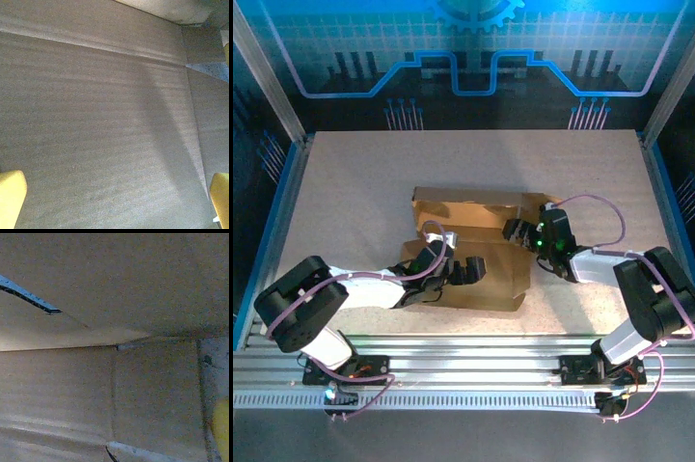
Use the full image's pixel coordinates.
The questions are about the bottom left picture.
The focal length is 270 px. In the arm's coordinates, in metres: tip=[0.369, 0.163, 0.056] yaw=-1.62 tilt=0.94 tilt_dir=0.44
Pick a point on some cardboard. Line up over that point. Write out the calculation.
Cardboard: at (28, 388)
Where the gripper would land: (131, 412)
Gap right in the image ≈ -0.068 m
Gap up in the image ≈ 0.015 m
Image right, in the arm's axes = (cos(yaw), sin(yaw)) = (cos(-1.62), sin(-1.62)) = (-0.049, -0.999)
Image up, in the arm's axes = (-sin(yaw), cos(yaw)) = (0.999, -0.049)
Move = gap right * image right + gap up * image up = -0.068 * (-0.049, -0.999) + 0.015 * (0.999, -0.049) = (0.018, 0.067) m
Goal = tip + move = (0.369, 0.163) + (0.018, 0.067) = (0.387, 0.230) m
Distance to move = sqrt(0.018^2 + 0.067^2) = 0.069 m
Lined up before the move (within 0.02 m)? 0.069 >= 0.02, so no
